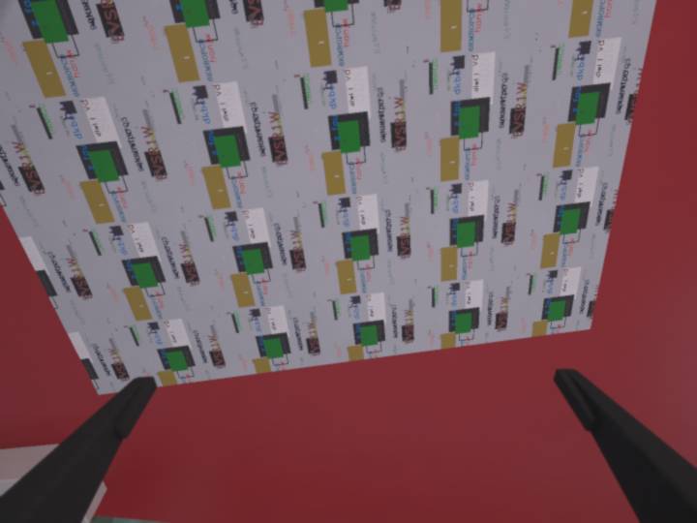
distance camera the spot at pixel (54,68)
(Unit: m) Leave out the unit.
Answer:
0.154
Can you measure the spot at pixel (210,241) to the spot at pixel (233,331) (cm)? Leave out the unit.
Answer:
5.5
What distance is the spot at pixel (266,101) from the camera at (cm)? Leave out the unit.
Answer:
16.5
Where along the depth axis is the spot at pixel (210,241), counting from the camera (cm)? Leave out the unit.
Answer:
19.0
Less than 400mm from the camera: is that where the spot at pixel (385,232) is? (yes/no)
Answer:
Yes
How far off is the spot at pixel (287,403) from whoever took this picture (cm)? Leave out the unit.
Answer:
23.8
